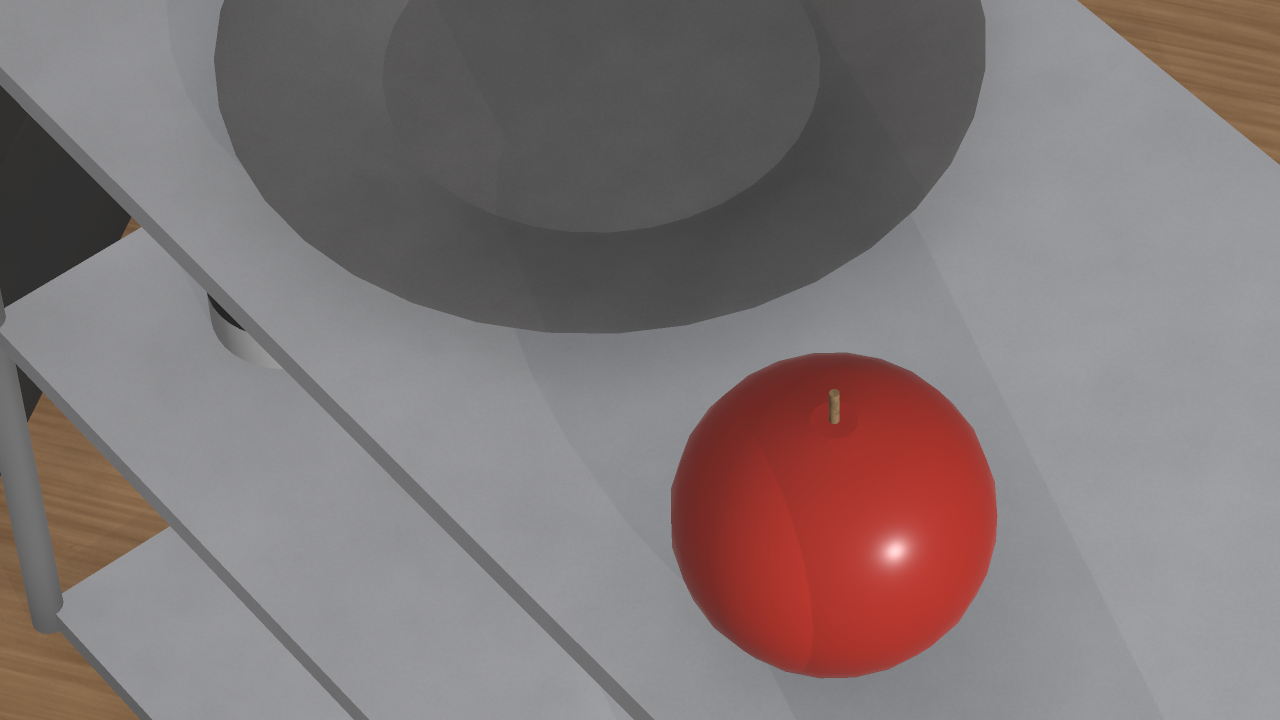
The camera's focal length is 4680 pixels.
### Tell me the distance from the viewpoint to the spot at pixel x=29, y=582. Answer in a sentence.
The depth of the spot at pixel x=29, y=582 is 152 cm.

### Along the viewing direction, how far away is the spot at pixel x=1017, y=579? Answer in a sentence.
The spot at pixel x=1017, y=579 is at a depth of 117 cm.

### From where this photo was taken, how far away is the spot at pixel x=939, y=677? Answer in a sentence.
In this image, the depth of the spot at pixel x=939, y=677 is roughly 116 cm.

